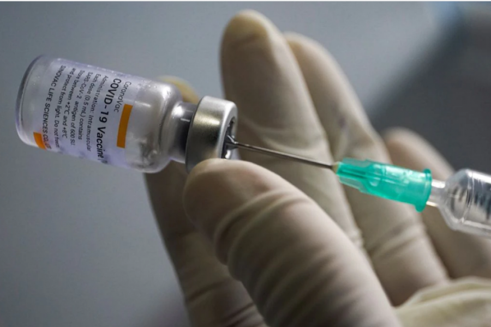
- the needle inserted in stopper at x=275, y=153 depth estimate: 10.0 cm.
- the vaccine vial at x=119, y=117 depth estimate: 9.2 cm.
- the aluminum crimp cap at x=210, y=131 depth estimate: 9.3 cm.
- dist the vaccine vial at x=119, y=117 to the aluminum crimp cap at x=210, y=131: 1.4 cm.
